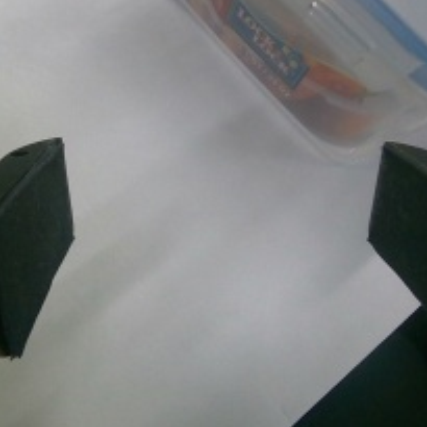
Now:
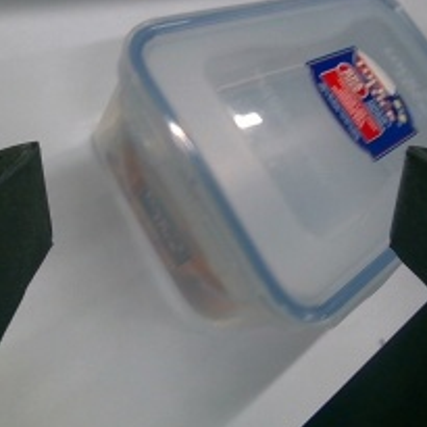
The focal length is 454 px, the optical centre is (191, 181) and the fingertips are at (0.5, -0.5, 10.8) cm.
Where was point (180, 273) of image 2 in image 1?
[296, 98]
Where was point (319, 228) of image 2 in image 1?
out of view
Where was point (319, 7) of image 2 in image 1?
out of view
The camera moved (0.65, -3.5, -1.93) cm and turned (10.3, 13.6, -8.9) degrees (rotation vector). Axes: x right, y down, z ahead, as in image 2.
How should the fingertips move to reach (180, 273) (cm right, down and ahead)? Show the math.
Same point in image 1: (296, 98)
Lens distortion: small
Corrected for the turn = (296, 98) rotated by (-10.3, -13.6, 8.9) degrees = (191, 190)
Parallax in y = 190 − 273 = -83 px
Pixels from centre = 190 − 181 = 9 px
Depth = (focal length × move down − pixels from centre × move ahead) / parallax = (454 × (-3.5) − 9 × (-1.93)) / (-83) = (-1589 − (-17.37)) / (-83) = -1571.63 / (-83) = 18.9 cm
Right of the camera = (x − centre x) × depth / focal length = (180 − 191) × 18.9 / 454 = -0.5 cm
Down from the camera = (y − centre y) × depth / focal length = (273 − 181) × 18.9 / 454 = 3.8 cm
Offset = (right, down, depth) − fingertips = (-0.5, 3.8, 18.9) − (0.5, -0.5, 10.8) = (-1.0, 4.3, 8.1) cm
Would closing now pinch that exact spot? no
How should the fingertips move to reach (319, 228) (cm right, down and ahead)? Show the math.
Same point in image 1: out of view, so can't triangulate
Estimated depth ≈ 15.9 cm
Right of the camera = (x − centre x) × depth / focal length = (319 − 191) × 15.9 / 454 = 4.5 cm
Down from the camera = (y − centre y) × depth / focal length = (228 − 181) × 15.9 / 454 = 1.6 cm
Offset = (right, down, depth) − fingertips = (4.5, 1.6, 15.9) − (0.5, -0.5, 10.8) = (4.0, 2.1, 5.1) cm
Would closing now pinch that exact spot? no
